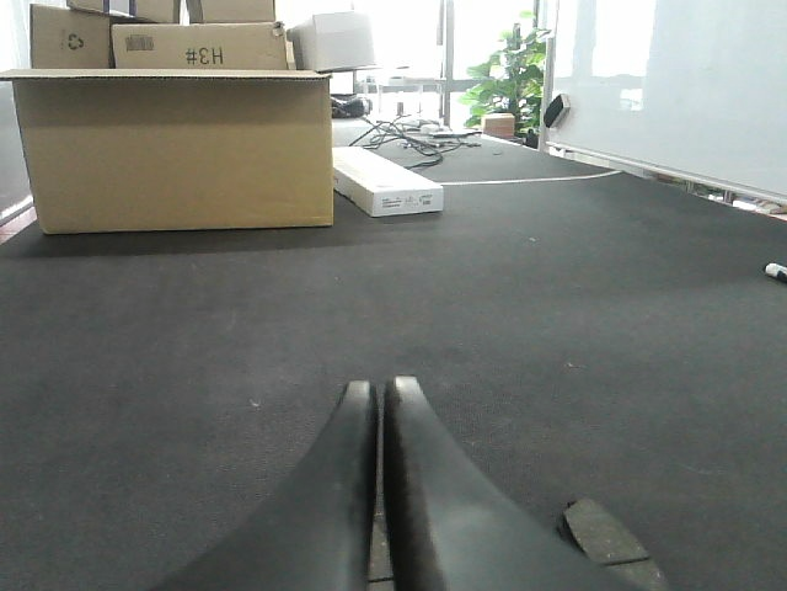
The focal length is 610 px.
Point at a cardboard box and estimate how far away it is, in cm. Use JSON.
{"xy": [132, 148], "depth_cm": 91.7}
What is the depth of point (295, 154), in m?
0.960
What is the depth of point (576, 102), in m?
1.753
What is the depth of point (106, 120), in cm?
89.8
